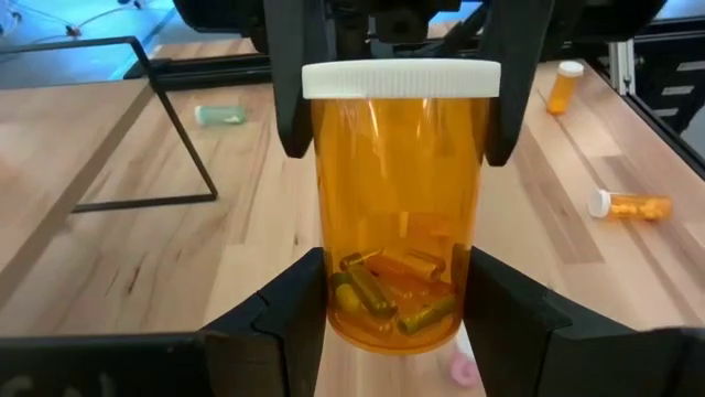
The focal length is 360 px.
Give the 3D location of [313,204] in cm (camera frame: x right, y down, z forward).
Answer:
(-4.7, 0.3, 39.1)

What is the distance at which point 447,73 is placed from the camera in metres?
0.069

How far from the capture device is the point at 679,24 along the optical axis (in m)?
0.572

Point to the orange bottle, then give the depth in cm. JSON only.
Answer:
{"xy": [399, 210], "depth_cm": 8.0}

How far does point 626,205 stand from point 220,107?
51.9 centimetres

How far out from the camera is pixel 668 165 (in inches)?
15.39

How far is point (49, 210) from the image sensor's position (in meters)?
0.199

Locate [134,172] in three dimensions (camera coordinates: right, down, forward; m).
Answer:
(-0.285, -0.038, 0.456)

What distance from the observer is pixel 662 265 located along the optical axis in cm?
30.9

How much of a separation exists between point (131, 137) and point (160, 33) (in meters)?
2.932

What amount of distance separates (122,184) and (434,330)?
0.471 meters

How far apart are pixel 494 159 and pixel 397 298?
1.70 inches

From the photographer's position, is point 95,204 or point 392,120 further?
point 95,204

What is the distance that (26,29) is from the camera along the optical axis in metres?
3.028

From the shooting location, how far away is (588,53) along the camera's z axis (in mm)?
563

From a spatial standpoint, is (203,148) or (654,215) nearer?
(654,215)

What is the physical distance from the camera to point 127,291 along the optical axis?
332mm

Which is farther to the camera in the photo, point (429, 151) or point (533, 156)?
point (533, 156)
